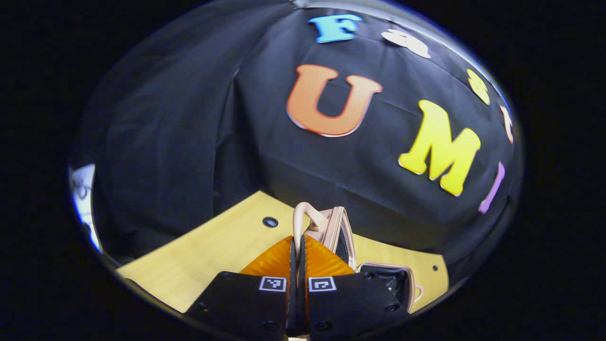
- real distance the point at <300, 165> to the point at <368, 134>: 243 mm.
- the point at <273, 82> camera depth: 441 mm.
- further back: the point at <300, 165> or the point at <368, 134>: The point at <300, 165>.
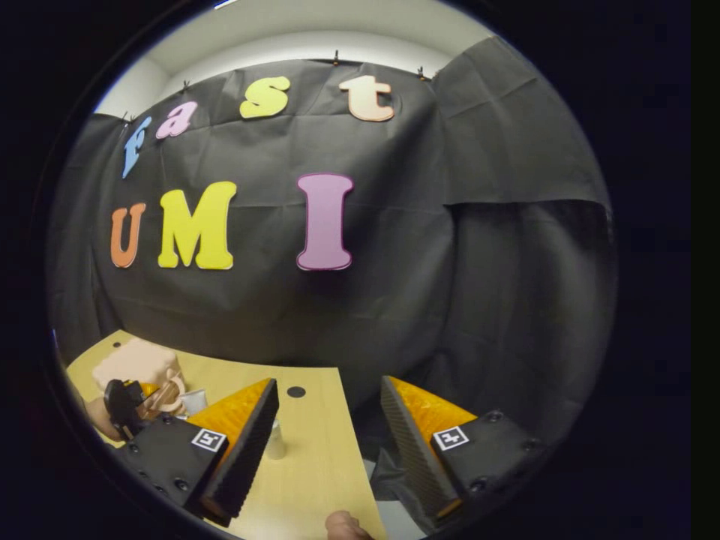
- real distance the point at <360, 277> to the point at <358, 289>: 40 mm.
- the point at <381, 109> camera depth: 738 mm.
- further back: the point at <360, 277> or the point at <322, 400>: The point at <360, 277>.
